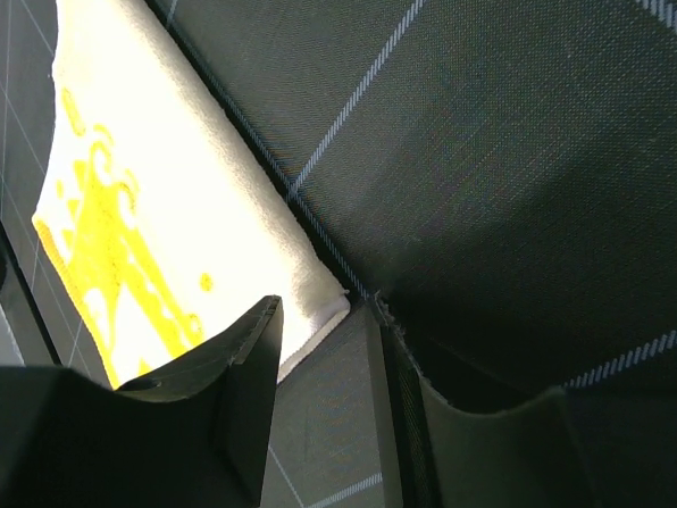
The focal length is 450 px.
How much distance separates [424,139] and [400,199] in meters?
0.020

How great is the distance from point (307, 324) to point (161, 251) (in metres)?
0.112

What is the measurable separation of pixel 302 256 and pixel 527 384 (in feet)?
0.278

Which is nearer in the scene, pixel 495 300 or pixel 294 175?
pixel 495 300

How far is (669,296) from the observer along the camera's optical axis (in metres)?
0.098

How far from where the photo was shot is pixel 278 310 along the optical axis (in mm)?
136

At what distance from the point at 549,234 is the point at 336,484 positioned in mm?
139

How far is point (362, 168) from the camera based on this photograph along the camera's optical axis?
0.147m

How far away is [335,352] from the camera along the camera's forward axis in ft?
0.567

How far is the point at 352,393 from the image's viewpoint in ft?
0.561

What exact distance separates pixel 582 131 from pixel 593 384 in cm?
6.2

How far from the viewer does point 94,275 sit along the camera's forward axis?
313 mm

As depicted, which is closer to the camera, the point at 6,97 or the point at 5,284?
the point at 6,97

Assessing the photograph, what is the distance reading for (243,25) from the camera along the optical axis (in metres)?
0.171

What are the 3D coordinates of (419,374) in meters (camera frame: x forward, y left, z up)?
(0.085, -0.015, -0.023)

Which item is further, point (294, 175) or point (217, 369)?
point (294, 175)

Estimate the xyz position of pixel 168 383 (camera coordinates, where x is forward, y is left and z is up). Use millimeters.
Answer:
(73, 28, -22)

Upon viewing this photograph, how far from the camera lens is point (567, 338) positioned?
11.4 cm

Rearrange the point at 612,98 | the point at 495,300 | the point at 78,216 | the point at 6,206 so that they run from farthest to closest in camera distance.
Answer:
the point at 6,206, the point at 78,216, the point at 495,300, the point at 612,98

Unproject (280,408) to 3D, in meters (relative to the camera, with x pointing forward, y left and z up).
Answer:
(0.205, 0.027, -0.072)

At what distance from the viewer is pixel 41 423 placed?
0.107ft

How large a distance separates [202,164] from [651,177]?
16.1cm

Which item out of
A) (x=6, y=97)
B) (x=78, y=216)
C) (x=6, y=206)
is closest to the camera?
(x=78, y=216)
